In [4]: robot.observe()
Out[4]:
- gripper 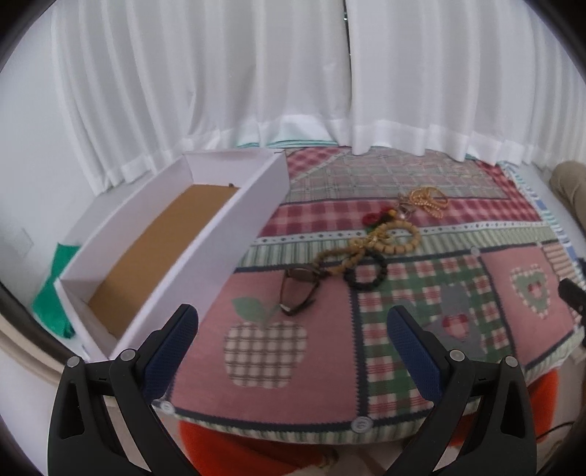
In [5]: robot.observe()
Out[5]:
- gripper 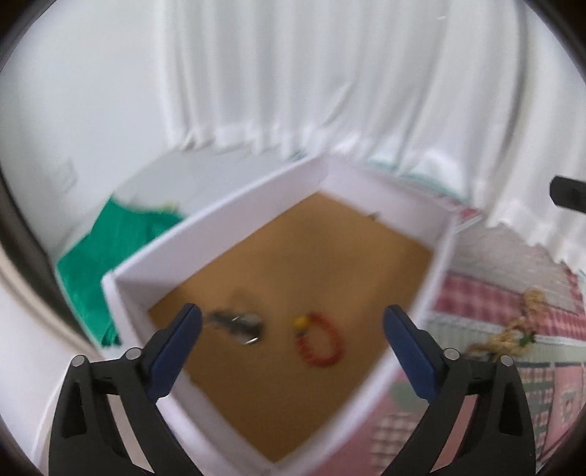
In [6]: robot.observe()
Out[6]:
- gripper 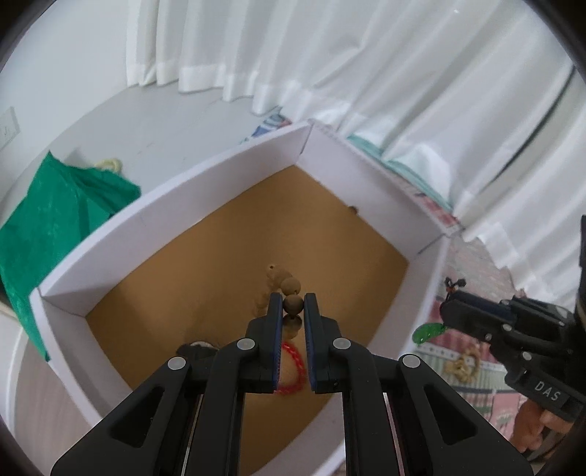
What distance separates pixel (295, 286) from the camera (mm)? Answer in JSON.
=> {"answer_mm": 129}
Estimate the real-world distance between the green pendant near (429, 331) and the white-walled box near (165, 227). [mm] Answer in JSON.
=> {"answer_mm": 289}
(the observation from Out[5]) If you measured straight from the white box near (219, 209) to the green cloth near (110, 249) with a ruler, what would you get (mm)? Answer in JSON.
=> {"answer_mm": 275}
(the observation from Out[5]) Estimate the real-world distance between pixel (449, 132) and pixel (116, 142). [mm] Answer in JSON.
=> {"answer_mm": 1049}
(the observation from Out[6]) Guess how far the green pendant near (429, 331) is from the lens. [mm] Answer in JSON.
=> {"answer_mm": 126}
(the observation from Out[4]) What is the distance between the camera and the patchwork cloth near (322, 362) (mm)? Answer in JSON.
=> {"answer_mm": 242}
